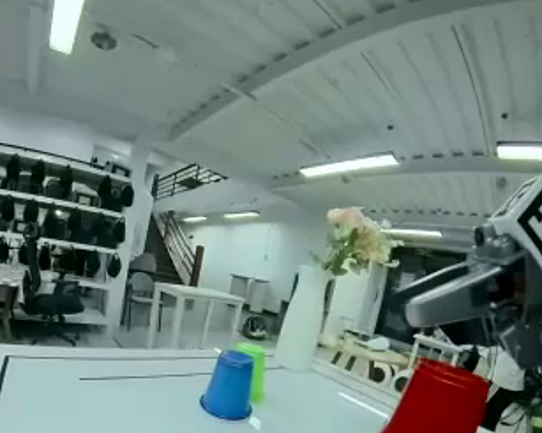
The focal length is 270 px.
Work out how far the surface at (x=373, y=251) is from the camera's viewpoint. The camera is separated from the surface at (x=373, y=251) by 0.588 m.
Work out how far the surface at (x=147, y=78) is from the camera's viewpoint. The camera is separated from the surface at (x=147, y=78) by 2.807 m.
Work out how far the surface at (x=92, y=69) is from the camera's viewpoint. The camera is separated from the surface at (x=92, y=69) by 2.574 m.
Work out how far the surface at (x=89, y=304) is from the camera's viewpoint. The camera is separated from the surface at (x=89, y=304) by 2.757 m.
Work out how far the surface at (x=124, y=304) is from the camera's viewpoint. The camera is separated from the surface at (x=124, y=304) by 3.059 m.
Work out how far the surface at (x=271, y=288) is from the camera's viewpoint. The camera is separated from the surface at (x=271, y=288) by 5.117 m.
